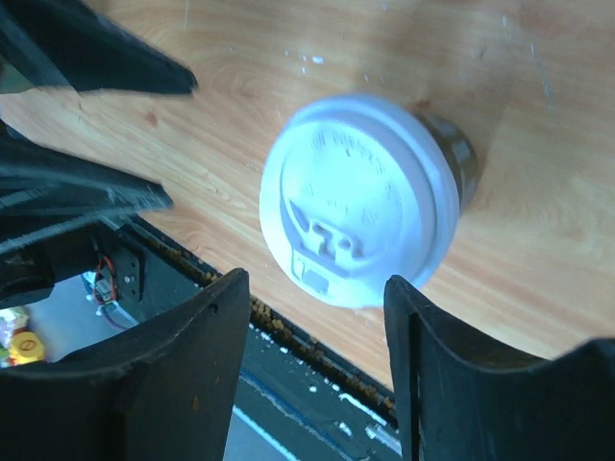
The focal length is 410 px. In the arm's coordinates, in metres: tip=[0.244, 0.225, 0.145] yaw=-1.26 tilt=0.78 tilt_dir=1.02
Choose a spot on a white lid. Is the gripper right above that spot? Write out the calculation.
White lid: at (357, 187)
Where the gripper would land: (349, 257)
Error right in the picture ≈ 0.004 m
Error up in the picture ≈ 0.029 m
Picture right, in the arm's axes = (cos(yaw), sin(yaw)) = (cos(-1.26), sin(-1.26)) = (0.306, -0.952)
Picture up, in the arm's axes = (-sin(yaw), cos(yaw)) = (0.952, 0.306)
Move = error right * picture right + error up * picture up = 0.004 * (0.306, -0.952) + 0.029 * (0.952, 0.306) = (0.029, 0.005) m
Goal = tip + move = (0.244, 0.225) + (0.029, 0.005) = (0.273, 0.230) m
Distance to move = sqrt(0.029^2 + 0.005^2) = 0.029 m
Lined up (within 0.02 m)? 0.029 >= 0.02, so no
